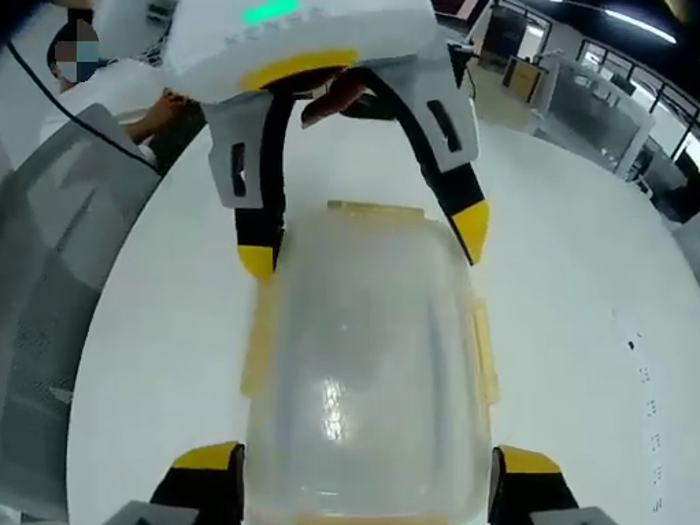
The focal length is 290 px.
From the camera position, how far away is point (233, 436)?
0.152 m

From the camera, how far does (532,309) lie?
0.743 feet

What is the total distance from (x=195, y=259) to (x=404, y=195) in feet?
0.737

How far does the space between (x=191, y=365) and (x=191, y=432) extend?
5.1cm

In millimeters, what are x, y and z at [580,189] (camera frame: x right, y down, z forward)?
(416, -155, 397)

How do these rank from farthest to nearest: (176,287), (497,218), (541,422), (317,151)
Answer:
(317,151), (497,218), (176,287), (541,422)

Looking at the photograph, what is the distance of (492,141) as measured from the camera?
44.4cm

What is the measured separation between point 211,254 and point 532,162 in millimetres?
513

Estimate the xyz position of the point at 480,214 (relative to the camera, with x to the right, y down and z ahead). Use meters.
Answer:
(0.065, -0.026, 0.135)

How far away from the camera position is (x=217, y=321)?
0.206m

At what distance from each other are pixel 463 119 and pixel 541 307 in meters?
0.207

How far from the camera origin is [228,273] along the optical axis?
9.22 inches

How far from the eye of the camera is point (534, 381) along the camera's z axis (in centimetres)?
18.3

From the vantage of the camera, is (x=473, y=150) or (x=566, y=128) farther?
(x=566, y=128)

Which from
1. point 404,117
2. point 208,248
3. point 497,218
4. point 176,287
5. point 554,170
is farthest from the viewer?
point 554,170

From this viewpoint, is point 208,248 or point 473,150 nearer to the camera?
point 473,150

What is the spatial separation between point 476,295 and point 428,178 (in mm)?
142

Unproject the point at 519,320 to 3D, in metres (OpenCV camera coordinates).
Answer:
(0.149, 0.046, 0.219)

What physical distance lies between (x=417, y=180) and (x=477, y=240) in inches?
8.09

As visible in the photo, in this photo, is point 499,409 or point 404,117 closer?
point 404,117

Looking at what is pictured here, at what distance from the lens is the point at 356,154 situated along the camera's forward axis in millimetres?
361

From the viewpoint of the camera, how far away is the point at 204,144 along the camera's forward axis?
38.5 centimetres

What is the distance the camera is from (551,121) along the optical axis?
85.2cm
